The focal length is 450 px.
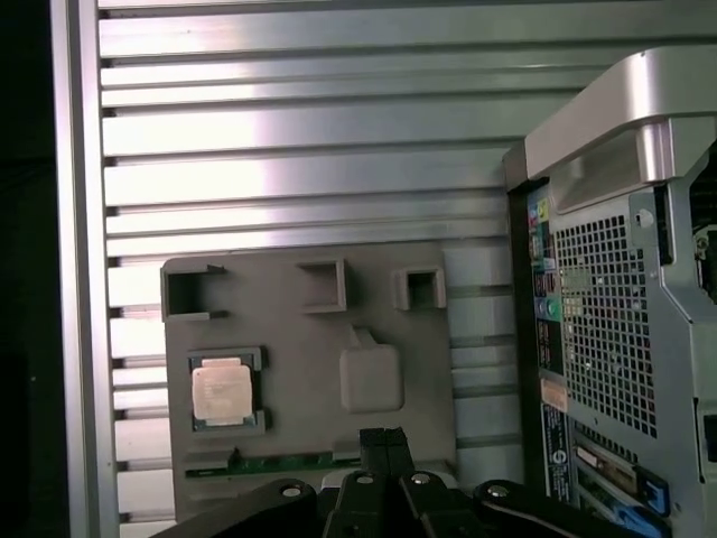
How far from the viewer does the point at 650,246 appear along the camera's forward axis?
0.207m

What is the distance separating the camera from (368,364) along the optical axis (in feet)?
0.675

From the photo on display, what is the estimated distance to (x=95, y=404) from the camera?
1.127ft

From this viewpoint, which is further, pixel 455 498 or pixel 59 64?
pixel 59 64

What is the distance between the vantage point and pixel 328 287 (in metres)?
0.346

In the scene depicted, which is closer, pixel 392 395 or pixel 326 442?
pixel 392 395

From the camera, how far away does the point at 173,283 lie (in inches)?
12.34

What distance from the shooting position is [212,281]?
0.344m

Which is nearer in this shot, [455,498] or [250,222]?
[455,498]

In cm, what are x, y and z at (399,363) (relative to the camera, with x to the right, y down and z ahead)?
(2.0, 4.2, 20.8)

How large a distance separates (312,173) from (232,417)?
0.644 ft

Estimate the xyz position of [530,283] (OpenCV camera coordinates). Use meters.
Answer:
(0.132, 0.007, 0.337)

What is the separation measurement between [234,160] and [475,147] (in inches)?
7.63

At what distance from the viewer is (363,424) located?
1.101 ft

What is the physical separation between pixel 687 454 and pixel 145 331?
34.8cm

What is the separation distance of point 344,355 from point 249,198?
19.2cm

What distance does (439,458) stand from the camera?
34.4cm

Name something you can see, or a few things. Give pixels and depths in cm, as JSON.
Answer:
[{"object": "cpu", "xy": [222, 392], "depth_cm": 32.5}]
